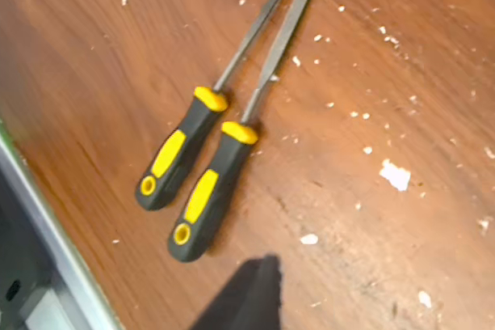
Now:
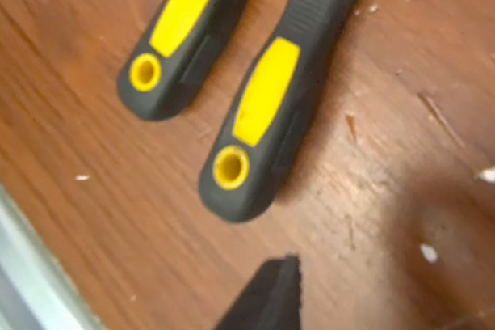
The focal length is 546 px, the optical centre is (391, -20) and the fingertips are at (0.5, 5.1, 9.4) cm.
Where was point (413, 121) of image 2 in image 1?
[273, 212]
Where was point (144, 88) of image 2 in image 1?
[147, 193]
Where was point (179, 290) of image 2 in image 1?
[159, 302]
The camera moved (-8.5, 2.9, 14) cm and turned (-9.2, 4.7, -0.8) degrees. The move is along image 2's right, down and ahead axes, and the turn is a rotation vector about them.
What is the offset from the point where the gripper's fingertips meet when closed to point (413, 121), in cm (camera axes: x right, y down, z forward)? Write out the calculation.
Match in image 1: (273, 212)
Lens distortion: small
With the camera's turn undone = (273, 212) rotated by (9.2, -4.7, 0.8) degrees = (230, 116)
Disparity in x = 230 - 413 = -183 px
Pixels from centre = 230 - 391 = -161 px
Depth = (focal length * move right - pixels from centre * move ahead) / disparity = (546 * (-8.5) - (-161) * 14) / (-183) = (-4641 - (-2254)) / (-183) = -2387 / (-183) = 13.0 cm
Right of the camera ~ 0.5 cm
Down from the camera ~ 3.2 cm
Offset = (right, down, depth) - fingertips = (0.5, 3.2, 13.0) - (0.5, 5.1, 9.4) = (0.0, -1.9, 3.6) cm
Between the fingers? no
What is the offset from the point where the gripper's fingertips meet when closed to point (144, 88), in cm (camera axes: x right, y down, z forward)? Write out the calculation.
Match in image 1: (147, 193)
Lens distortion: small
With the camera's turn undone = (147, 193) rotated by (9.2, -4.7, 0.8) degrees = (102, 100)
Disparity in x = 102 - 144 = -42 px
Pixels from centre = 102 - 391 = -289 px
Depth = (focal length * move right - pixels from centre * move ahead) / disparity = (546 * (-8.5) - (-289) * 14) / (-42) = (-4641 - (-4046)) / (-42) = -595 / (-42) = 14.2 cm
Right of the camera ~ -6.5 cm
Down from the camera ~ 2.6 cm
Offset = (right, down, depth) - fingertips = (-6.5, 2.6, 14.2) - (0.5, 5.1, 9.4) = (-7.0, -2.5, 4.8) cm
Between the fingers? no
